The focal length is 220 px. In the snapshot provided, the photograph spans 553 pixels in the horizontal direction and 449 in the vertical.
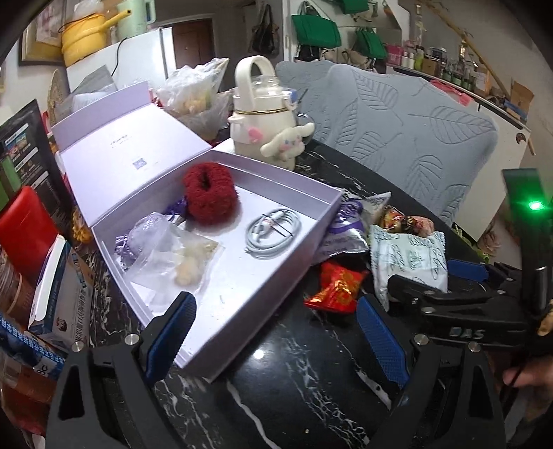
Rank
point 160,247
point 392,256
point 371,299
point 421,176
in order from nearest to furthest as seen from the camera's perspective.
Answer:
point 371,299
point 392,256
point 160,247
point 421,176

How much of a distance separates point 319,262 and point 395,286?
0.305 ft

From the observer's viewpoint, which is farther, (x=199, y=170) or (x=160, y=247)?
(x=199, y=170)

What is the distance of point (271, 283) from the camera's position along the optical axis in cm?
15.6

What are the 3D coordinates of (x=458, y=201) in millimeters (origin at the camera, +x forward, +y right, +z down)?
(306, 353, -49)

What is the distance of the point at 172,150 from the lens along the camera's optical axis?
29.0cm

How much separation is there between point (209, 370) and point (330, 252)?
0.153m

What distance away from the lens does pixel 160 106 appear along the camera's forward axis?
0.371m

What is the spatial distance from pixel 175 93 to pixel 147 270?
37.0 cm

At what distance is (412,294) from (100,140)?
0.469 metres

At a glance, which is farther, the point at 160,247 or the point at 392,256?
the point at 160,247

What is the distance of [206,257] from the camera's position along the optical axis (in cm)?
22.1

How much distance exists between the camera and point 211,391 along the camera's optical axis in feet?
0.426

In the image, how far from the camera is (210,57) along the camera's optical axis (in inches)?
107.00

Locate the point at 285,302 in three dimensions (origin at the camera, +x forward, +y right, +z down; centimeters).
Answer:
(19.4, 0.8, 7.3)

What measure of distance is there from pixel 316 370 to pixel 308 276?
0.096m

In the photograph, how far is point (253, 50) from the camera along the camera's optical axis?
5.439ft

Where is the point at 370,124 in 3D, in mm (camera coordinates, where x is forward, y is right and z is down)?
(431, 219, -236)

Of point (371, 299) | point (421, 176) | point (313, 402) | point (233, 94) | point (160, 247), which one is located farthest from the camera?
point (421, 176)

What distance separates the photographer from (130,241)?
0.203 meters

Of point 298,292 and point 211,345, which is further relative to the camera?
point 298,292

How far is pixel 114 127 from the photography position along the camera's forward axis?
0.283 m

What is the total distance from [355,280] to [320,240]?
5.6 cm
